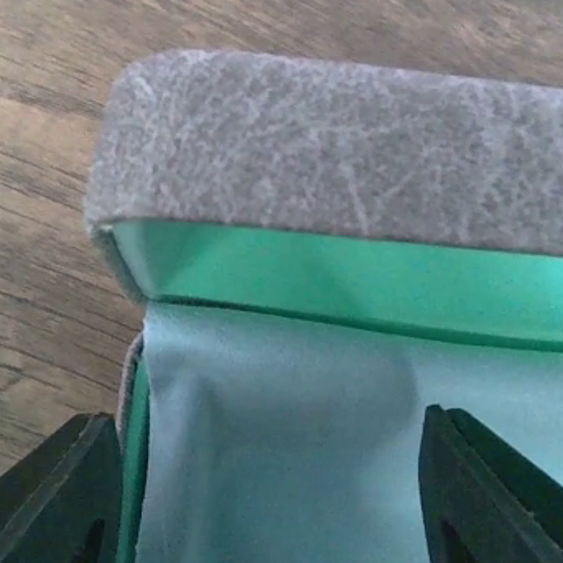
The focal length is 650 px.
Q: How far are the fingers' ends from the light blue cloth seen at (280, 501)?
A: approximately 17 mm
